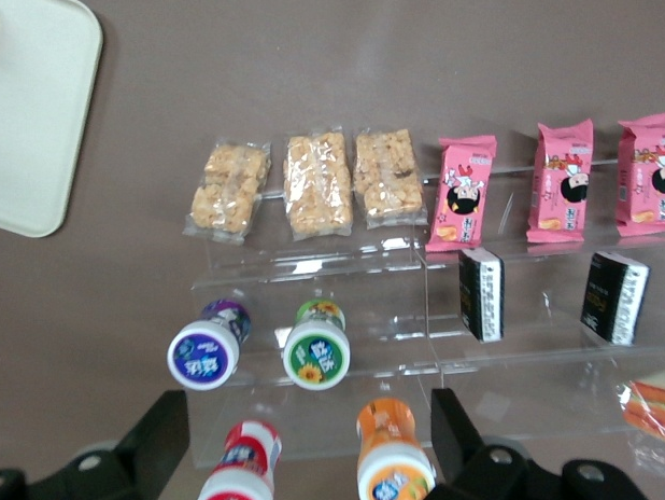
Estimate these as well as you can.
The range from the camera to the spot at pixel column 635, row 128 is 412mm.
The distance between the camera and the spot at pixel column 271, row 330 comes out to 504mm.
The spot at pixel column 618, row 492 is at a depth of 81mm.
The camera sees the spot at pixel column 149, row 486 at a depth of 111mm.
